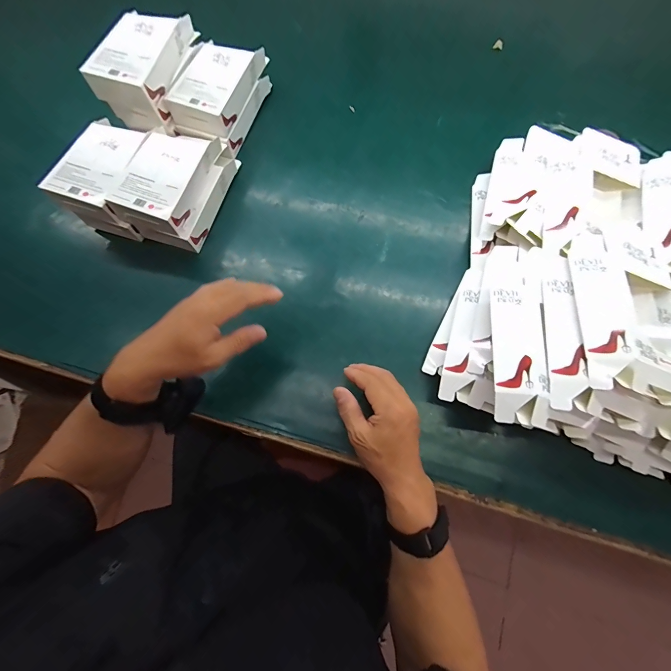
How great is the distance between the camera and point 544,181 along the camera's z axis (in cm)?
44.3

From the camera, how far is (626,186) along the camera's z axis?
1.482 feet

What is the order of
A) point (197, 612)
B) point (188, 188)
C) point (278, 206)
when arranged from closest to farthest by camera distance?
1. point (197, 612)
2. point (188, 188)
3. point (278, 206)

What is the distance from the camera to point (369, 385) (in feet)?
1.16

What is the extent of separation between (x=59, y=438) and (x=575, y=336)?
1.860ft

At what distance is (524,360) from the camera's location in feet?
1.11

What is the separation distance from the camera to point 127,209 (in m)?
0.43

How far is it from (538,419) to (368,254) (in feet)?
1.03

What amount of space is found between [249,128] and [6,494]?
615 millimetres

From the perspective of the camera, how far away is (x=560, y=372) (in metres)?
0.33

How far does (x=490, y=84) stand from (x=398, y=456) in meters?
0.73

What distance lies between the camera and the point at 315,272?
0.49 metres

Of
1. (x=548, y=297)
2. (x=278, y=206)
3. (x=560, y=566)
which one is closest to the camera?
(x=548, y=297)

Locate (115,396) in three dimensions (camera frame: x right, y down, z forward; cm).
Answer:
(-21.4, 5.9, 30.7)

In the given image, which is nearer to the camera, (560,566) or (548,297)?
(548,297)

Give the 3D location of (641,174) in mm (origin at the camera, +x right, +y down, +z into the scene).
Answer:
(437, -231, 449)

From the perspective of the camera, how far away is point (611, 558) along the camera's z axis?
121.5cm

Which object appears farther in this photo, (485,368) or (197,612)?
(485,368)

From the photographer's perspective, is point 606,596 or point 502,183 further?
point 606,596

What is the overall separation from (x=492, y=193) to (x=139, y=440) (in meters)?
0.58

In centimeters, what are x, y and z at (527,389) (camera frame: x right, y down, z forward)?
(19.9, 5.6, 32.6)

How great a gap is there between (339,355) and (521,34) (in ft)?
2.29

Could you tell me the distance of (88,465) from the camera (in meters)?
0.34
